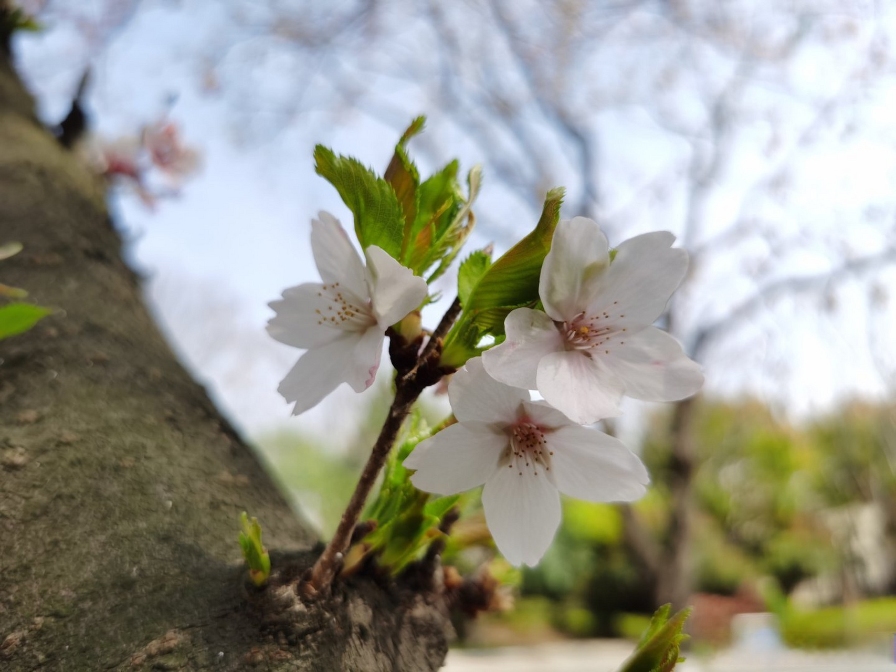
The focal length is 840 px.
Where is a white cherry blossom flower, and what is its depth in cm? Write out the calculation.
Pixel: (520, 461)
Opposite edges: (438, 433), (633, 499)
Size in pixels = sqrt((633 - 438)**2 + (499 - 433)**2) = 206 px
Real size ~ 3.3 cm
Depth = focal length * real size / size in pixels = 840 * 3.3 / 206 = 13.5 cm
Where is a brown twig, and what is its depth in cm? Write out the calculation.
Pixel: (380, 452)
Opposite edges: (310, 595), (455, 299)
Size in pixels = sqrt((455 - 310)**2 + (595 - 299)**2) = 330 px
Real size ~ 5.4 cm
Depth = focal length * real size / size in pixels = 840 * 5.4 / 330 = 13.7 cm
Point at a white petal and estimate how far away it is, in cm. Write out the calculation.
Pixel: (522, 513)
Opposite edges: (512, 469), (532, 565)
Size in pixels = sqrt((532 - 512)**2 + (565 - 469)**2) = 98 px
Real size ~ 1.6 cm
Depth = focal length * real size / size in pixels = 840 * 1.6 / 98 = 13.7 cm
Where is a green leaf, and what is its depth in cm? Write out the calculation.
Pixel: (504, 287)
Opposite edges: (448, 365), (562, 189)
Size in pixels = sqrt((562 - 448)**2 + (365 - 189)**2) = 210 px
Real size ~ 3.4 cm
Depth = focal length * real size / size in pixels = 840 * 3.4 / 210 = 13.6 cm
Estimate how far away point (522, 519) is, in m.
0.14
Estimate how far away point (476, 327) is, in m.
0.14
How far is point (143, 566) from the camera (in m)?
0.15
